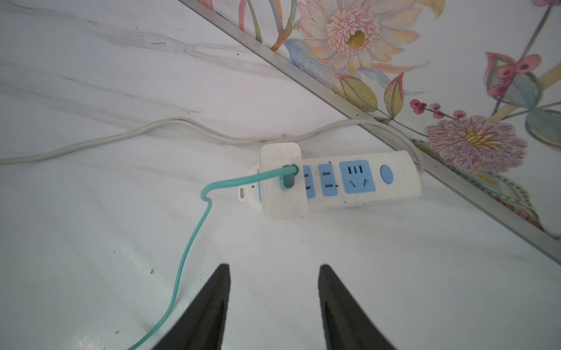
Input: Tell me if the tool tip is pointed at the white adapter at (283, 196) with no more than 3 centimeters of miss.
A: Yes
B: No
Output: A
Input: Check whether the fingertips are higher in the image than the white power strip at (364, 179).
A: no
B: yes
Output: A
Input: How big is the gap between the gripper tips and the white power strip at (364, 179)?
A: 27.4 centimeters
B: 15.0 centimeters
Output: B
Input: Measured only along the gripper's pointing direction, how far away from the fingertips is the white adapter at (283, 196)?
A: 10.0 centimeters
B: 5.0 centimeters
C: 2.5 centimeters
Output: B
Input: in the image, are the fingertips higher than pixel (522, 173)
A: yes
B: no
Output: B
